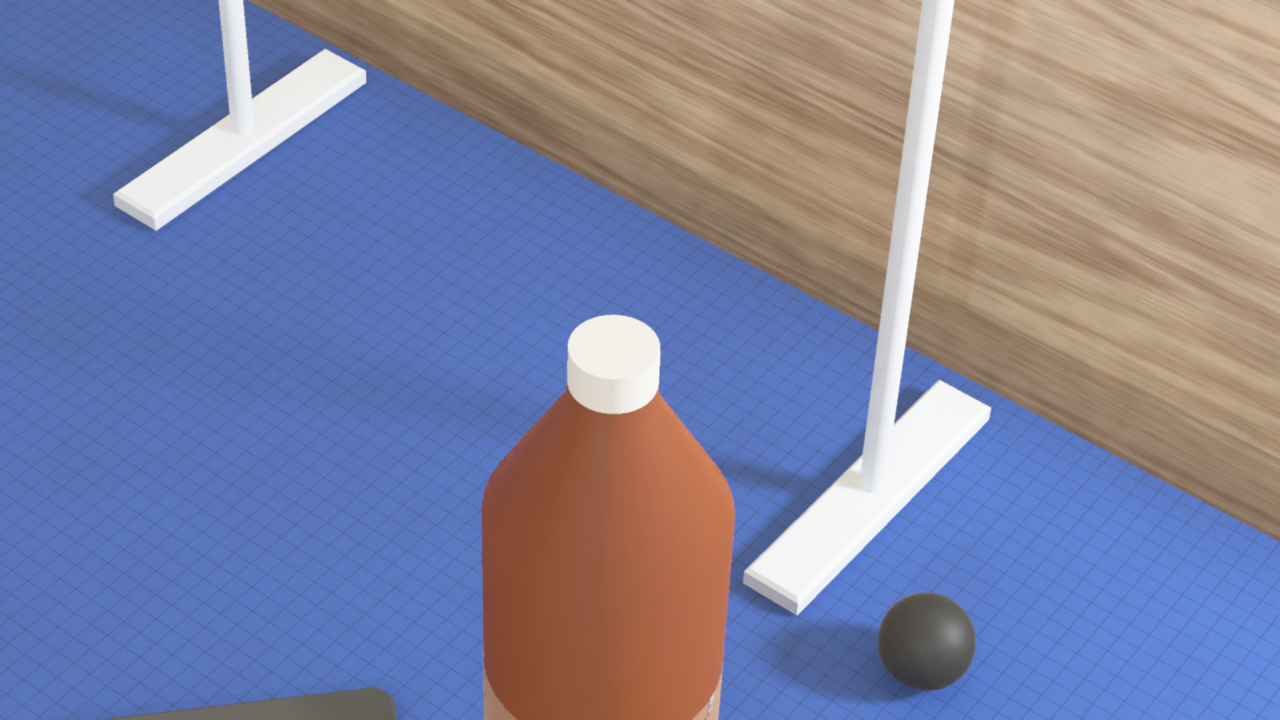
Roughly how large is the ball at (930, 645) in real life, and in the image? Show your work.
Physical size: about 4.2 cm
Edge pixels: (892, 607), (961, 676)
Apparent size = sqrt((961 - 892)^2 + (676 - 607)^2) = 98 px
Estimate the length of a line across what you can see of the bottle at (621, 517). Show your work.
Physical size: about 8.6 cm
Edge pixels: (482, 517), (734, 517)
Apparent size = 734 - 482 = 252 px
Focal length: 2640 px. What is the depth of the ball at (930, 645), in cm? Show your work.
Distance from the camera = focal length * physical size / apparent size = 2640 * 4.2 / 98 = 113.1 cm
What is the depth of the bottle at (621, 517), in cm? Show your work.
Distance from the camera = focal length * physical size / apparent size = 2640 * 8.6 / 252 = 90.1 cm
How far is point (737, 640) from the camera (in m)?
1.174
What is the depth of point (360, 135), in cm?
141.7
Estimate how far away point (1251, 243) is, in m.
1.257
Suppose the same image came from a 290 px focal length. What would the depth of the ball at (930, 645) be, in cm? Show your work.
Distance from the camera = focal length * physical size / apparent size = 290 * 4.2 / 98 = 12.4 cm
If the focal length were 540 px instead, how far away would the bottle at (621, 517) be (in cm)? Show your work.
Distance from the camera = focal length * physical size / apparent size = 540 * 8.6 / 252 = 18.4 cm
